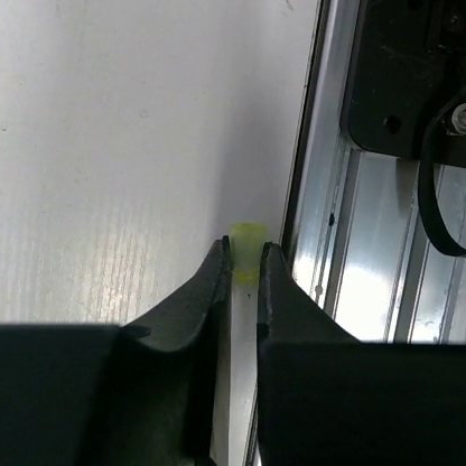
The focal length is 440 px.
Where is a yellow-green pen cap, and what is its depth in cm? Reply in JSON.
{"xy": [245, 236], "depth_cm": 15.0}
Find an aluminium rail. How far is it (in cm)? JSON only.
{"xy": [383, 266], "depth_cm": 15.5}
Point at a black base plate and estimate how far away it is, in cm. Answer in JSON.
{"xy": [462, 40], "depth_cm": 13.8}
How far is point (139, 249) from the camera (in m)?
0.149
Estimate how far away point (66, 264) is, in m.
0.148
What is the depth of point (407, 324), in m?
0.158
